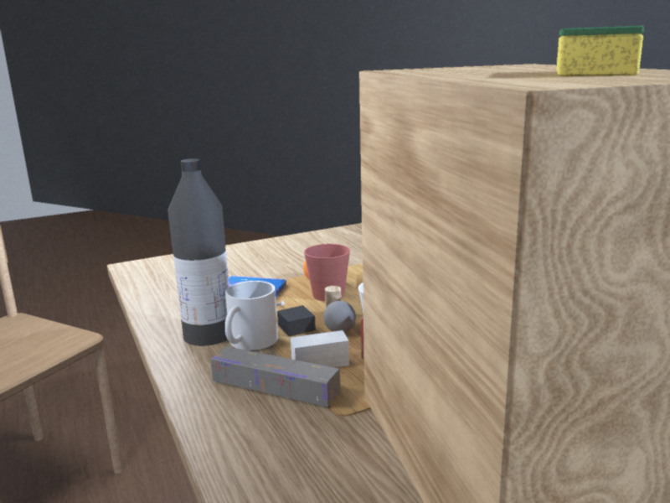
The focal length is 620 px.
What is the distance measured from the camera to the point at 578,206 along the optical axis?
42.7 centimetres

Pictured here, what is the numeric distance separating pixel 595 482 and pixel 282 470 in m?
0.368

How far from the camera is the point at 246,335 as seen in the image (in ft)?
3.362

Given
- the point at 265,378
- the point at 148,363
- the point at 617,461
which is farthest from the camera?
the point at 148,363

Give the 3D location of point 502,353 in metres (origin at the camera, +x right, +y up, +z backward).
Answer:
(0.126, -0.076, -0.464)

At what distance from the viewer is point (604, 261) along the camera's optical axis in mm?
446

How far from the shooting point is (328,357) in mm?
962

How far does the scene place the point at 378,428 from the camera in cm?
81.7

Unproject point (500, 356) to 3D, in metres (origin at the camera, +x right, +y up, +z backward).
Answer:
(0.125, -0.080, -0.469)

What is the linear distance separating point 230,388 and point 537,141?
0.656 m

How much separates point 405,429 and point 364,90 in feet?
1.308

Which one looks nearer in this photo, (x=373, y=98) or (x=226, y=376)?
(x=373, y=98)

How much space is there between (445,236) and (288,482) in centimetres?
36.6

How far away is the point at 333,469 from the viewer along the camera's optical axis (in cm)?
74.2

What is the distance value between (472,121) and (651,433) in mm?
297

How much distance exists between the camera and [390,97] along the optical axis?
0.645m

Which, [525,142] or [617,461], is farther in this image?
[617,461]

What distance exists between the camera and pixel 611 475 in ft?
1.687

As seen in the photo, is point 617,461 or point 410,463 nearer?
point 617,461

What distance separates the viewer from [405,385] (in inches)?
27.48

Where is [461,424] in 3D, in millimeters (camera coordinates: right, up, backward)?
(113, -155, -556)

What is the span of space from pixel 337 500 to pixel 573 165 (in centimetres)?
46.1

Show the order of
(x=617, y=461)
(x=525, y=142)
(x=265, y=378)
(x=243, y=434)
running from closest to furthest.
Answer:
(x=525, y=142) → (x=617, y=461) → (x=243, y=434) → (x=265, y=378)
